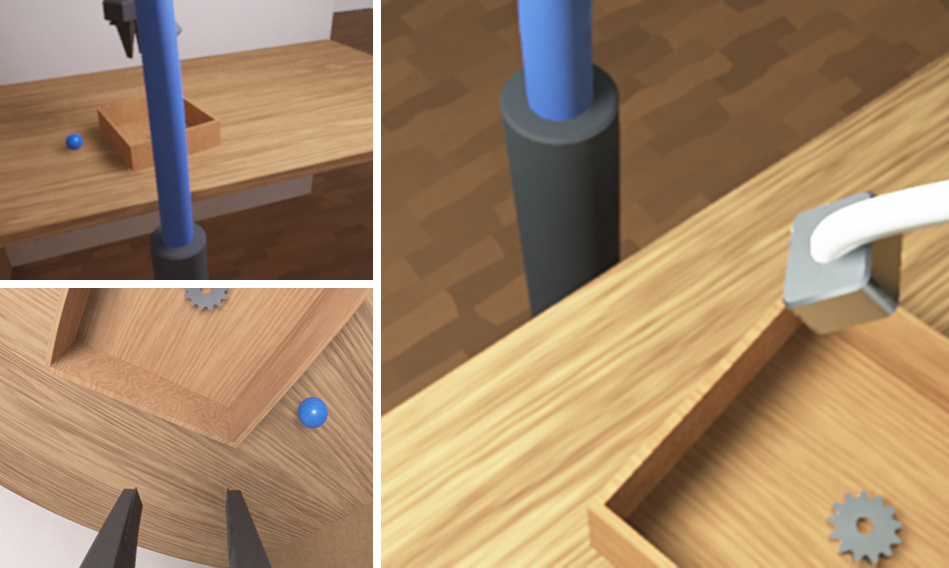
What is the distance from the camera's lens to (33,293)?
0.743ft

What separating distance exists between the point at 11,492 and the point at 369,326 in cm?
74.9

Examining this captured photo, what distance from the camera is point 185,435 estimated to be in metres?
0.359

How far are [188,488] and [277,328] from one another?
305 mm

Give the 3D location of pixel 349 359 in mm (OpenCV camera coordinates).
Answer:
(196, -83, 261)

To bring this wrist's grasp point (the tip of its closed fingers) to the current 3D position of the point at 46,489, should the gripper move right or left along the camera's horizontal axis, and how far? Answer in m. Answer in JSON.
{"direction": "left", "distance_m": 0.301}

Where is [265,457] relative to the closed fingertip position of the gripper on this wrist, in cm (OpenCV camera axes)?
(12.5, 1.5, 27.4)

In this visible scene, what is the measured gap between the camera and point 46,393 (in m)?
0.319

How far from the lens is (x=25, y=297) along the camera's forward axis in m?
0.229

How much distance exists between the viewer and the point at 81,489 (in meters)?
0.474

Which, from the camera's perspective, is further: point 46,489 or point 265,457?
point 46,489

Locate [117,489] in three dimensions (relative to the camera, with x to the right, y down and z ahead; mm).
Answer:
(-130, 115, 463)

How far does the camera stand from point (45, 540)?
1.662 feet

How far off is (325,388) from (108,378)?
25.8cm

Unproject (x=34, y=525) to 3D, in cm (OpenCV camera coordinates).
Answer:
(-36.4, 22.8, 51.0)

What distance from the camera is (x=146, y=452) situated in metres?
0.387

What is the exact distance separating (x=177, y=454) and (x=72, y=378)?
205mm

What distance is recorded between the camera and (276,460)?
0.387 meters

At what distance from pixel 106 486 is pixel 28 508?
255 millimetres

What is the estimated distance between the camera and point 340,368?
270 millimetres

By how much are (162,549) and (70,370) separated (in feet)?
1.924
